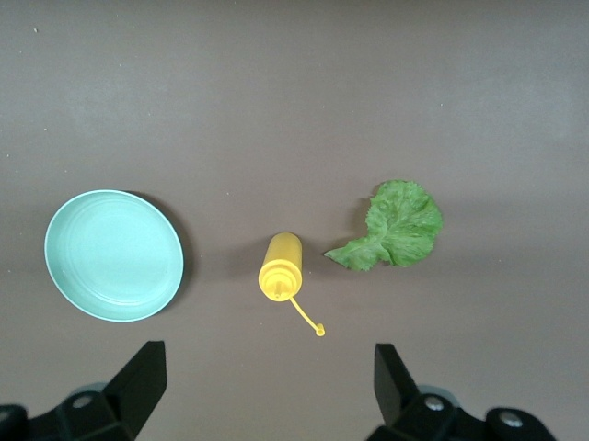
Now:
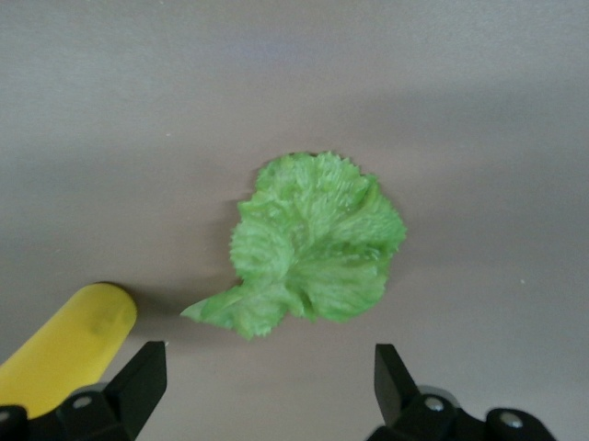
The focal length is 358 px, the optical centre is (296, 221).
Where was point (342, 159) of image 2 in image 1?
[417, 185]
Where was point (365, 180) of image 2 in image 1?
[426, 196]
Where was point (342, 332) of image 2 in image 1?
[404, 277]
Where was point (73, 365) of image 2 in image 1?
[299, 254]
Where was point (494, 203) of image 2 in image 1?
[486, 216]
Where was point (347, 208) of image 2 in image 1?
[416, 208]
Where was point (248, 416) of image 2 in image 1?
[342, 327]
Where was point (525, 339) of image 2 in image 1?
[501, 296]
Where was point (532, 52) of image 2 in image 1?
[504, 149]
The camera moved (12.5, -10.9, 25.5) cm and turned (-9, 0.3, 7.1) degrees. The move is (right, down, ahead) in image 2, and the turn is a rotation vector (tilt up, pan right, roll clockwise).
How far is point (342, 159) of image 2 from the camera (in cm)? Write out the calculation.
Match in image 1: (417, 185)
Lens distortion: small
With the camera's turn undone = (417, 185) rotated by (9, -0.3, -7.1) degrees = (410, 112)
Shift in x = 410 − 342 = 68 px
Pixels from centre = 410 − 296 = 114 px
Depth = (focal length × move right − pixels from centre × move ahead) / shift = (358 × 12.5 − 114 × 25.5) / 68 = (4475 − 2907) / 68 = 1568 / 68 = 23.1 cm
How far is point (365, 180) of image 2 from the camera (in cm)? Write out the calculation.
Match in image 1: (426, 196)
Lens distortion: small
With the camera's turn undone = (426, 196) rotated by (9, -0.3, -7.1) degrees = (420, 122)
Shift in y = 122 − 180 = -58 px
Pixels from centre = 122 − 221 = -99 px
Depth = (focal length × move down − pixels from centre × move ahead) / shift = (358 × (-10.9) − (-99) × 25.5) / (-58) = (-3902.2 − (-2524.5)) / (-58) = -1377.7 / (-58) = 23.8 cm
